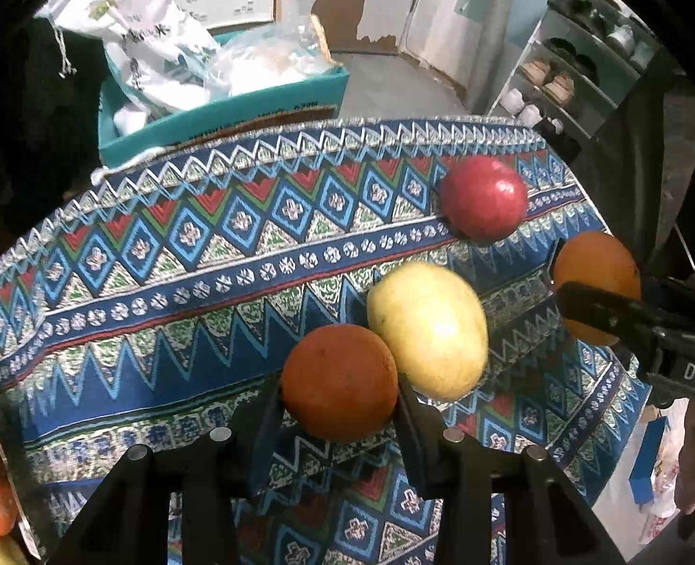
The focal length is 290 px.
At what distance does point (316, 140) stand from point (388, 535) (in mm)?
278

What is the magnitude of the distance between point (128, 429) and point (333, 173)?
0.728ft

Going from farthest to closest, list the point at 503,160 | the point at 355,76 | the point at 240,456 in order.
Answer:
the point at 355,76 > the point at 503,160 > the point at 240,456

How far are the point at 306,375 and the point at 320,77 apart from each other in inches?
15.26

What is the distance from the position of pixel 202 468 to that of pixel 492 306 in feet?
0.717

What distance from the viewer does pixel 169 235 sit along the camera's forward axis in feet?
0.539

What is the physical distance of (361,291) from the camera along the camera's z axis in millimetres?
190

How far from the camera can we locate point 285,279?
18.0 cm

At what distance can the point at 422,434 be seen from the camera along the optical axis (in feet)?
0.245

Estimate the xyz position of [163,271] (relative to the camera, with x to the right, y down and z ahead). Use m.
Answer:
(-0.115, -0.009, 0.156)

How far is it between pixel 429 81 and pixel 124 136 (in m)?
1.520

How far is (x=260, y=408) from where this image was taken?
0.085m

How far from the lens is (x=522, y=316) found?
0.692 ft

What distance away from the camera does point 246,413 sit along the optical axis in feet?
0.269

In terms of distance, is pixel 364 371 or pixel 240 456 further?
pixel 364 371

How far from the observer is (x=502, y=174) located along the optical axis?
188 millimetres

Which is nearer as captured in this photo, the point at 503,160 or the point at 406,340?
the point at 406,340

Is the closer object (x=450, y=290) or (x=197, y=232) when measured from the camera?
(x=450, y=290)

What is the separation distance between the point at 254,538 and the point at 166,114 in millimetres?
461

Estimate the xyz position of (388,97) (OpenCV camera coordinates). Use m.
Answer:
(0.176, -0.775, 1.025)

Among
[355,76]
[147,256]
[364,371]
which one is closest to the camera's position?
[364,371]

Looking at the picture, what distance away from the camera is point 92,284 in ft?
0.433

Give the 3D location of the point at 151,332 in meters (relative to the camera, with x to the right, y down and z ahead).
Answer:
(-0.113, 0.027, 0.138)
